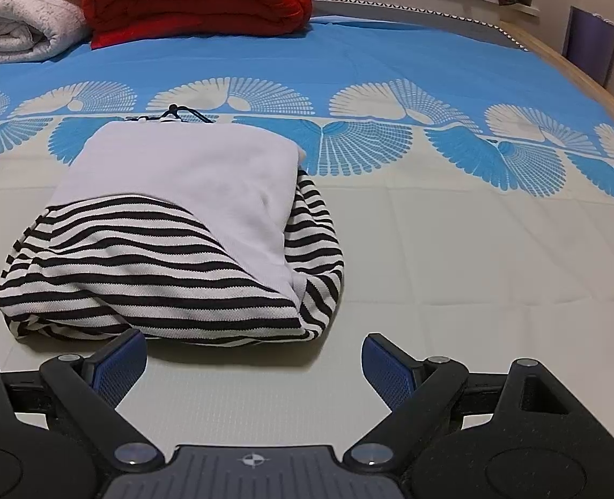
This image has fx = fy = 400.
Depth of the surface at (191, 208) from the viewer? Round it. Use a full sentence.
From the lens, the surface at (191, 208) is about 33 cm away.
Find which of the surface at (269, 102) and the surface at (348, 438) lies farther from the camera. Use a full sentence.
Comparing the surface at (348, 438) and the surface at (269, 102), the more distant object is the surface at (269, 102).
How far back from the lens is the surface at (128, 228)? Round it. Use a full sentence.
The surface at (128, 228) sits 29 cm from the camera.
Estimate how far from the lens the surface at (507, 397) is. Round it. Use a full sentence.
The photo places the surface at (507, 397) at a depth of 7 cm.
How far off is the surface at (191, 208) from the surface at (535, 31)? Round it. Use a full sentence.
The segment joining the surface at (535, 31) and the surface at (191, 208) has a length of 161 cm.
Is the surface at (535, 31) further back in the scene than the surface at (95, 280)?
yes
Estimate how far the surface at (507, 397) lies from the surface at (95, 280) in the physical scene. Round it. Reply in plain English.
Straight-line distance, the surface at (95, 280) to the surface at (507, 397): 28 cm.
